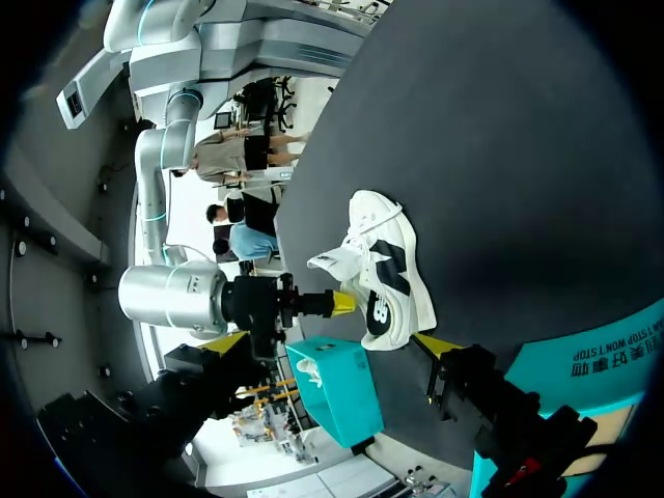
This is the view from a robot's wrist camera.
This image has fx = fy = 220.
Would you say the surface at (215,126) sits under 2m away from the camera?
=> no
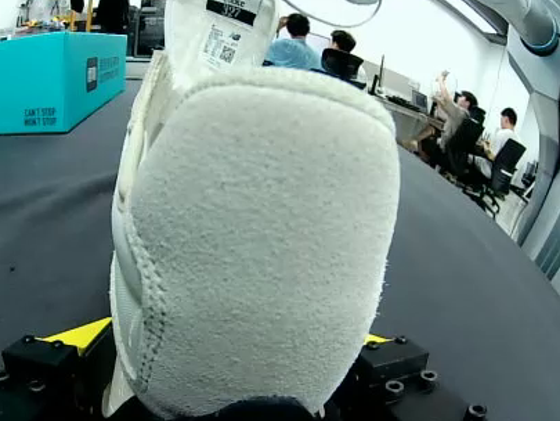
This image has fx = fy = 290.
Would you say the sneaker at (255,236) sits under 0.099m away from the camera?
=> yes
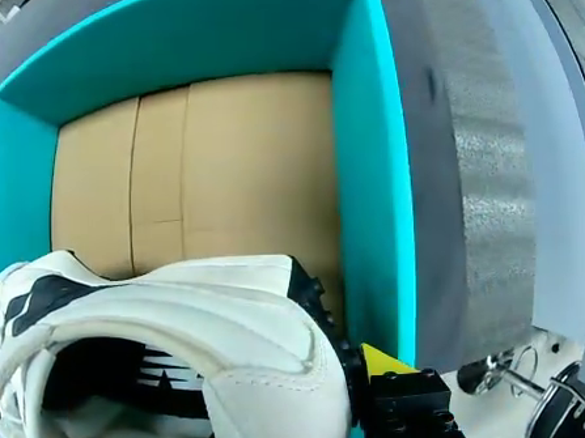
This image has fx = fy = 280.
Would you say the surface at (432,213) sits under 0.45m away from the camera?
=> yes
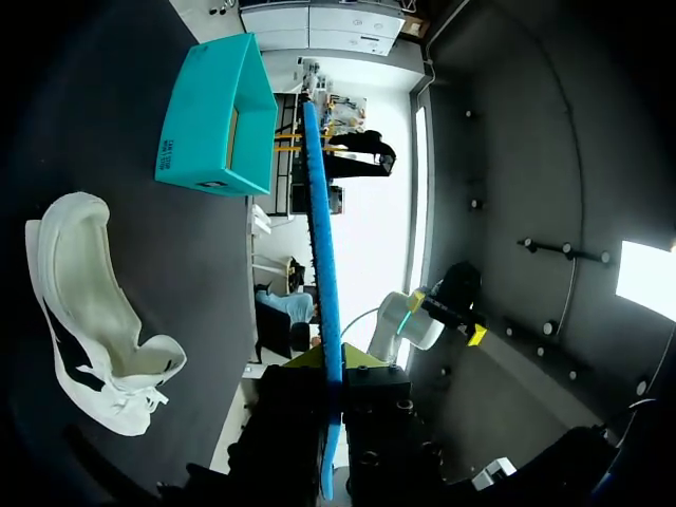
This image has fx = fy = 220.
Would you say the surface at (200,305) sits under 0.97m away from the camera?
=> yes
